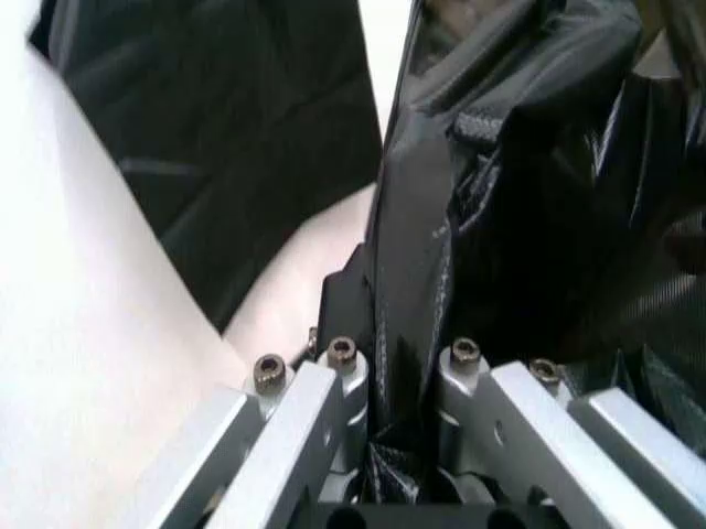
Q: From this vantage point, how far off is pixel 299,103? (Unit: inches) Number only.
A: 16.8
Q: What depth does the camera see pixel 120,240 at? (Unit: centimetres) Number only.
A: 37.2
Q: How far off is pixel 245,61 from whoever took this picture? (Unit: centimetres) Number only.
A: 37.6
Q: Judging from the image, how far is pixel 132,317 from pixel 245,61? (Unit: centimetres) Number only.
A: 24.8
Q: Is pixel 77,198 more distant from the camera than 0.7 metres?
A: no
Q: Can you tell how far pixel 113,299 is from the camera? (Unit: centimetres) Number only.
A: 38.3
